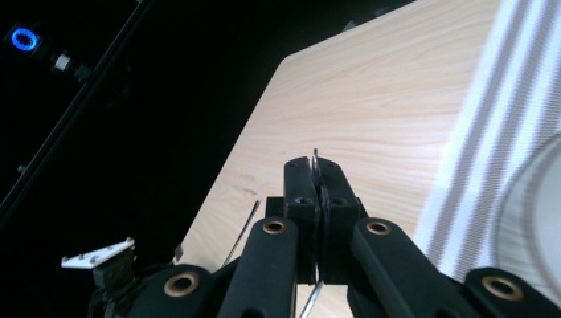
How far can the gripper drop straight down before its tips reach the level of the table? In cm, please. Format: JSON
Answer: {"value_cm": 16.4}
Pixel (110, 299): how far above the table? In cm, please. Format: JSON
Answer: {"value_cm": 12.4}
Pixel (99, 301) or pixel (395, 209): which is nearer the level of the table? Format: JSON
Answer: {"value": "pixel (395, 209)"}
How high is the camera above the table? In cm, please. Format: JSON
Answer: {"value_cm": 22.6}
